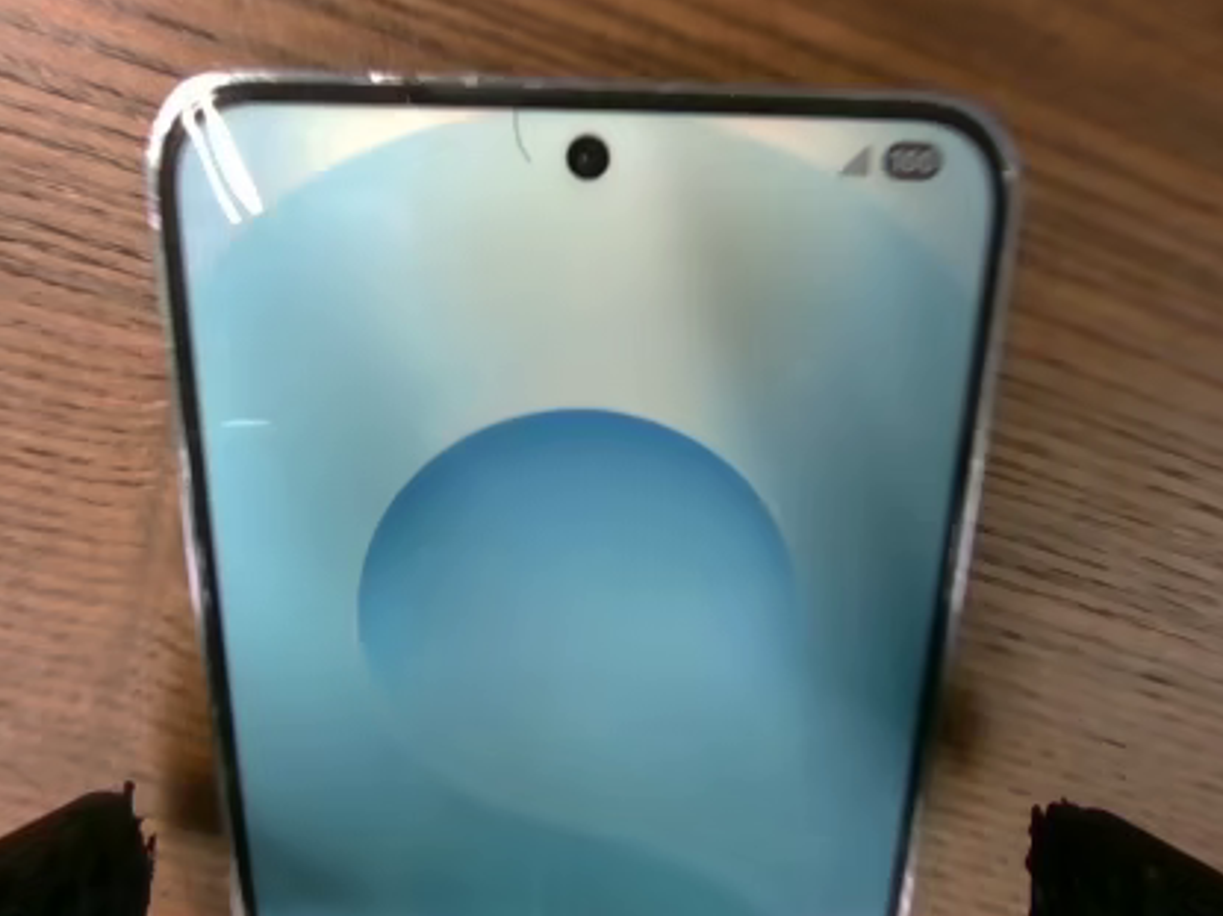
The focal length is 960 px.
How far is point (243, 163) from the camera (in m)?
0.082
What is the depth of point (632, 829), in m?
0.098
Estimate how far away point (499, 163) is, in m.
0.081
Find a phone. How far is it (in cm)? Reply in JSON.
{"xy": [584, 325], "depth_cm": 8.5}
